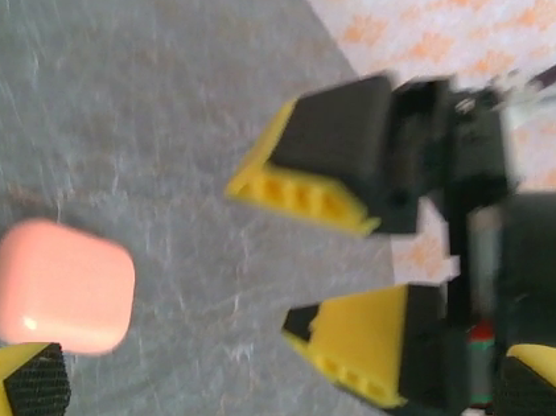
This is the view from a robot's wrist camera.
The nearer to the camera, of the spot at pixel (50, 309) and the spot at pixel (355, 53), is the spot at pixel (50, 309).
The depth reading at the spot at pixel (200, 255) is 297 millimetres.
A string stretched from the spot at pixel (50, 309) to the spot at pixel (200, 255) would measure 122 millimetres.
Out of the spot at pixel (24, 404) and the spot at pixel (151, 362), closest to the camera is the spot at pixel (24, 404).
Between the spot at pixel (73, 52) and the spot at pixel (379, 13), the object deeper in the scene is the spot at pixel (379, 13).
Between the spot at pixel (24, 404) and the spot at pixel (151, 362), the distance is 168 millimetres.
